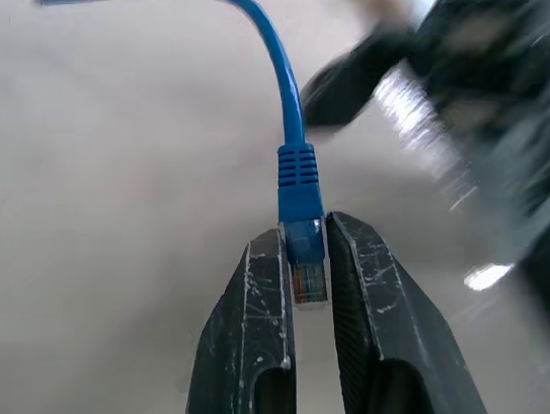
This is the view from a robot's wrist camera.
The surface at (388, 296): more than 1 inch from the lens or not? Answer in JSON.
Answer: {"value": true}
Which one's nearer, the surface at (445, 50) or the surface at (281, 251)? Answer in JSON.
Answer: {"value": "surface at (281, 251)"}
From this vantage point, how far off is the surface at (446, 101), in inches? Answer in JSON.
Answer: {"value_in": 6.7}
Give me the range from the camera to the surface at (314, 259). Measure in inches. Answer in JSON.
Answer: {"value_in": 3.5}
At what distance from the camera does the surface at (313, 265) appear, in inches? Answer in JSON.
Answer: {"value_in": 3.4}
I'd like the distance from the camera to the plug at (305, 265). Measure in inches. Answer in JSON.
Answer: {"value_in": 3.5}
